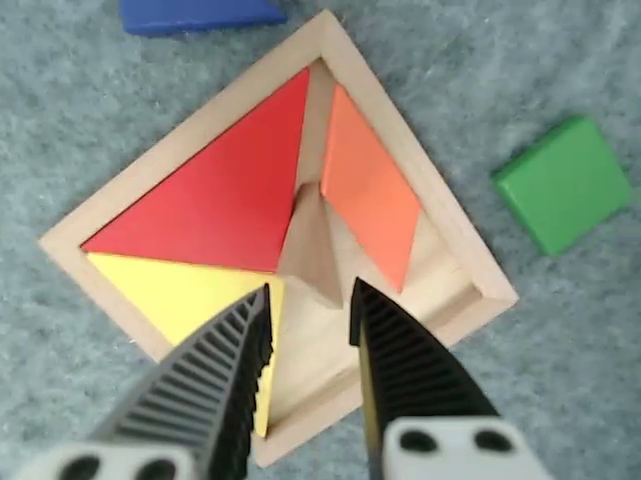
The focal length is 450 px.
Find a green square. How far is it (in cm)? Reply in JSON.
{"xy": [566, 180], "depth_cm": 15.0}
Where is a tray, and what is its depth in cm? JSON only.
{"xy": [433, 191], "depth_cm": 15.3}
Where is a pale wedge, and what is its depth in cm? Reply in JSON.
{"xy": [308, 245], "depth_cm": 14.1}
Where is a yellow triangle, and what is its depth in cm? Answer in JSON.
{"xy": [181, 294], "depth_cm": 15.6}
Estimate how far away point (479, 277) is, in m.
0.162
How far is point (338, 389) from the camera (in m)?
0.173
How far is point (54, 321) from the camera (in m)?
0.165
